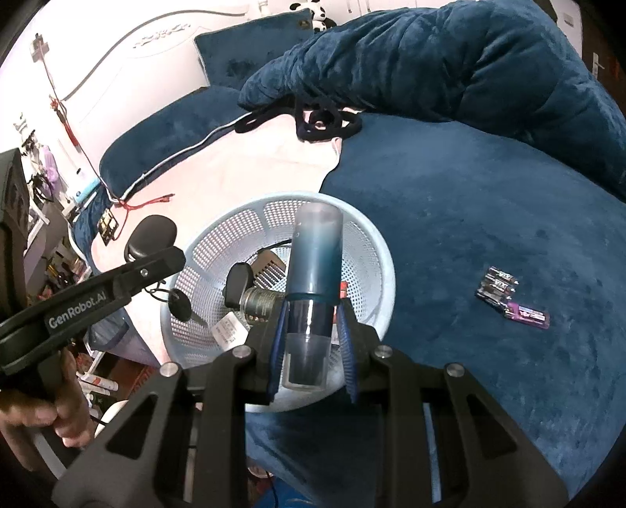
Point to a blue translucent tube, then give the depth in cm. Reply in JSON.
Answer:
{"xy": [315, 269], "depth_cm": 11.7}

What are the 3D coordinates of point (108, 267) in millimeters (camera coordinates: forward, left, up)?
(413, 464, -40)

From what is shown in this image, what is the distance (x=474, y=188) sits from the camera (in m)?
0.35

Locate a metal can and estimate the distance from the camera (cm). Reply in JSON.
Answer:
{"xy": [259, 304], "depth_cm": 24.9}

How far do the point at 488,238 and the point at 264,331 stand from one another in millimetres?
346

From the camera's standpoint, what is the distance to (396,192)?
1.242 ft

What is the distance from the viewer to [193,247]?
0.957ft

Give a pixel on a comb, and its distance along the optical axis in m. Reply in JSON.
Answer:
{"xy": [270, 269], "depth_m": 0.323}

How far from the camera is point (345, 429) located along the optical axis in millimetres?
192

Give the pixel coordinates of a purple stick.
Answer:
(529, 313)

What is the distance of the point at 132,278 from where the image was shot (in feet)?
0.33

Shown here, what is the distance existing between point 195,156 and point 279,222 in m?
0.47

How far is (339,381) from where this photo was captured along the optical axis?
0.17 meters

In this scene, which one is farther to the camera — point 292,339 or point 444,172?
point 444,172

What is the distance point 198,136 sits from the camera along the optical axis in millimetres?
655

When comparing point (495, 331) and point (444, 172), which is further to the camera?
point (444, 172)

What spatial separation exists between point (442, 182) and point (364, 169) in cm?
15.1

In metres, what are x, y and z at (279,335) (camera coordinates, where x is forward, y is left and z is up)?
(0.092, 0.012, -0.034)

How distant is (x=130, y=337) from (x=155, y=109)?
89.4 cm

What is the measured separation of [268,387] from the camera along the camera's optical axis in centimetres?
6.8

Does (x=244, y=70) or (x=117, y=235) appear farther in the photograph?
(x=244, y=70)
